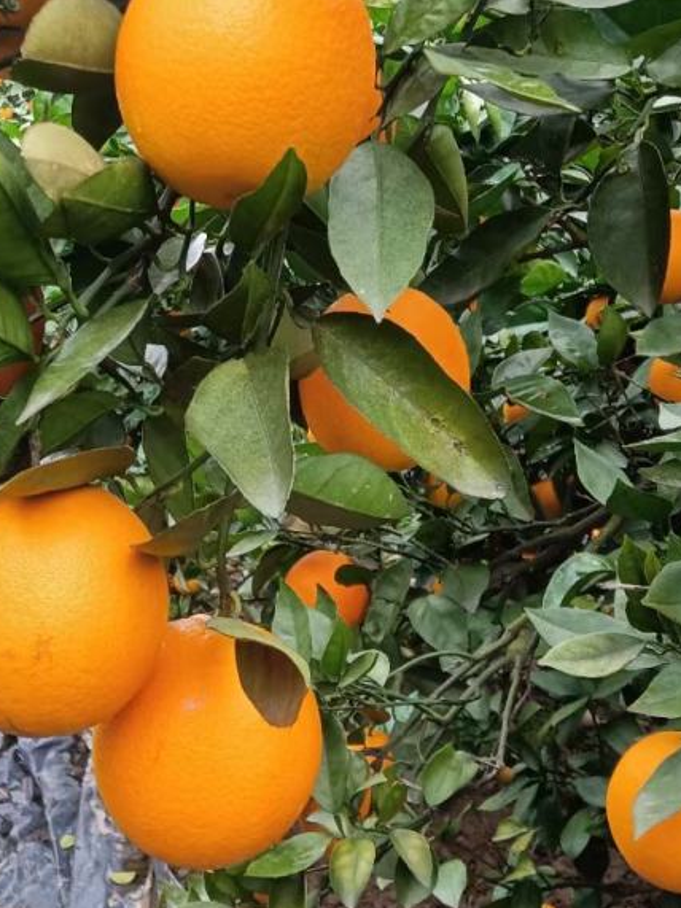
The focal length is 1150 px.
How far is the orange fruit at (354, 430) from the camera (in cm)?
73.2
